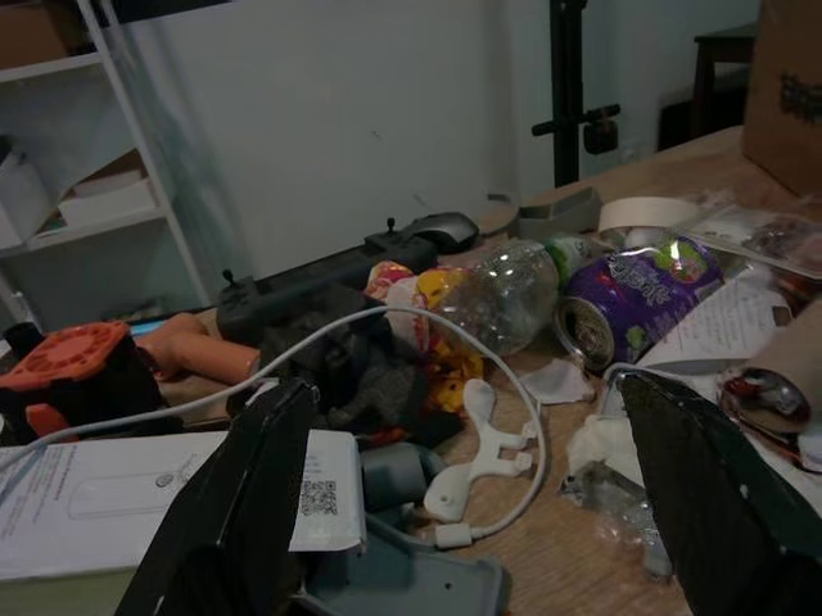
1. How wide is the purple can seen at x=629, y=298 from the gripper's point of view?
Side to side, the width of the purple can seen at x=629, y=298 is about 5.9 cm.
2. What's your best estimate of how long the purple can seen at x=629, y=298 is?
The real-world length of the purple can seen at x=629, y=298 comes to approximately 10.5 cm.
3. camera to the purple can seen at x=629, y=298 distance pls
The distance between the lens and the purple can seen at x=629, y=298 is 30.8 cm.
